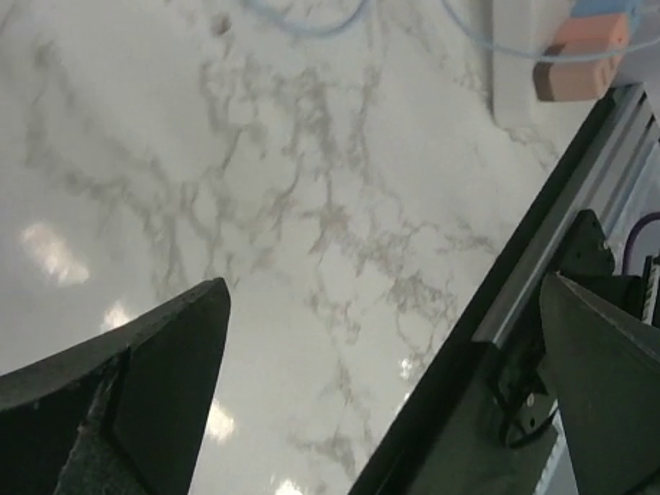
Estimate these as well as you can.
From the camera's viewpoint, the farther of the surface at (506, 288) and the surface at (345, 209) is the surface at (506, 288).
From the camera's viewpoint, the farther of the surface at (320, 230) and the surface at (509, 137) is the surface at (509, 137).
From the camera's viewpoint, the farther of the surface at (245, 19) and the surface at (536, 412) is the surface at (536, 412).
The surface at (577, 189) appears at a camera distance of 18.8 inches.
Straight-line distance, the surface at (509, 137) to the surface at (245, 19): 8.9 inches.
